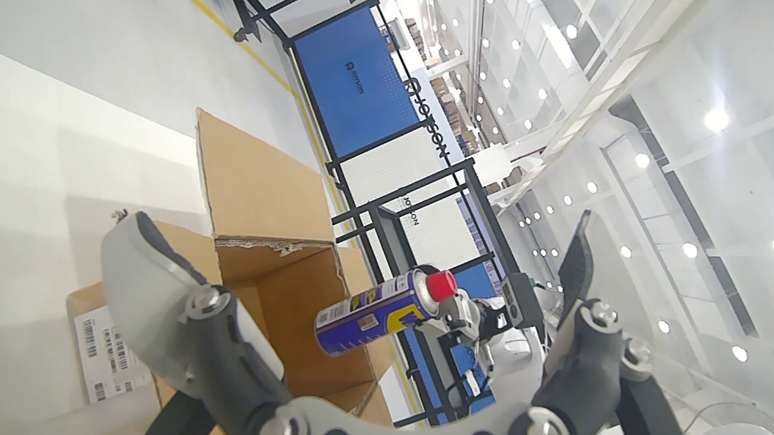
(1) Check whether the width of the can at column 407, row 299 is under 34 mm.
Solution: Nope
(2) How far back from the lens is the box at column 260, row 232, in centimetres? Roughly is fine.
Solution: About 37 cm
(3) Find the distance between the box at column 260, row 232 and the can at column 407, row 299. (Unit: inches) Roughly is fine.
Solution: About 7 in
